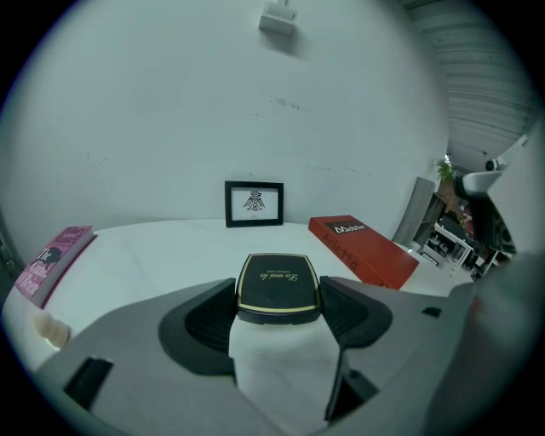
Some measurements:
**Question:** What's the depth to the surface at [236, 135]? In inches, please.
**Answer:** The surface at [236, 135] sits 10.4 in from the camera.

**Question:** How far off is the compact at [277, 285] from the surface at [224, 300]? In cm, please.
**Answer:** Taking depth into account, the surface at [224, 300] and the compact at [277, 285] are 4.1 cm apart.

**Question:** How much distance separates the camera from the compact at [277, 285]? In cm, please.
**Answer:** The compact at [277, 285] appears at a camera distance of 9.5 cm.

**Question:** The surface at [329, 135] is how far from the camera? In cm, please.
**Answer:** Relative to the camera, the surface at [329, 135] sits at a depth of 32.1 cm.

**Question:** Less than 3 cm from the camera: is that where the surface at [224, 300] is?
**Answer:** Nope.

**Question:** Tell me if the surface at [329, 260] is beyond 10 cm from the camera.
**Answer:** Yep.

